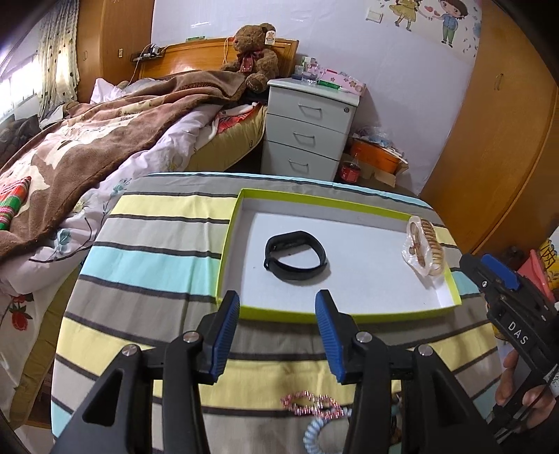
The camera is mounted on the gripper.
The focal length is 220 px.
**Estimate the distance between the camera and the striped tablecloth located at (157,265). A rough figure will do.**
Its depth is about 20 centimeters.

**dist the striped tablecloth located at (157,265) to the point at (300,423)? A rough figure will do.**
I'd say 21 centimeters.

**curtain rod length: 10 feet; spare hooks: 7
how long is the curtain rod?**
the curtain rod is 10 feet long.

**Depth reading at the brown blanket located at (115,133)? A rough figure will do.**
Roughly 56 centimeters.

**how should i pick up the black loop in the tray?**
pinch one side of the band and lift it straight up out of the tray.

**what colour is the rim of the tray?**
it's lime green.

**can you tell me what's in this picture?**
a black gripper reaches over a striped cloth with a green-rimmed white tray holding a black loop and a roll-like item, with hair-tie-like coils nearby and a bed, drawers and a teddy bear behind.

